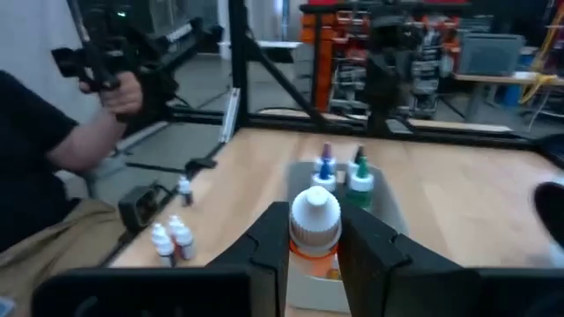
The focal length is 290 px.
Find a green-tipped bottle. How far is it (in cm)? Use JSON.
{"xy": [359, 195], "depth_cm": 35.0}
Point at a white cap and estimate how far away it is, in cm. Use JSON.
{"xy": [315, 207], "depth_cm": 8.5}
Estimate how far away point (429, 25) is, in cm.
188.2
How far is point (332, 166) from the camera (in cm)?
38.3
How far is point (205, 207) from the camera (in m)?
0.455
